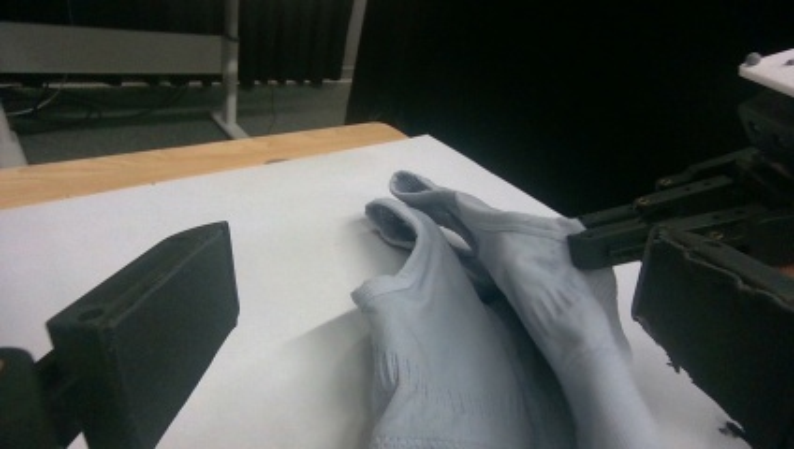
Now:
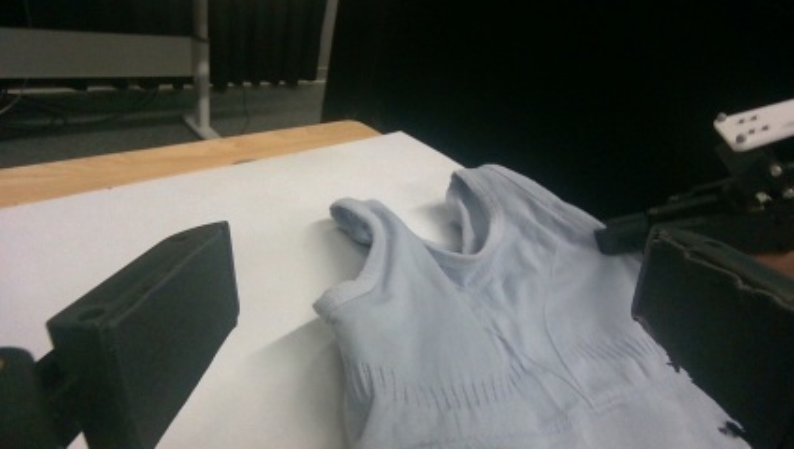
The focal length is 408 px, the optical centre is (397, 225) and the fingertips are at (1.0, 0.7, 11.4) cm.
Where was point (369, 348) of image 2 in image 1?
[399, 340]
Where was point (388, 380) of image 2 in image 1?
[413, 372]
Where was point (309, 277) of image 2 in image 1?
[343, 274]
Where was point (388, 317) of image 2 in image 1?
[420, 314]
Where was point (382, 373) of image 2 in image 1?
[409, 365]
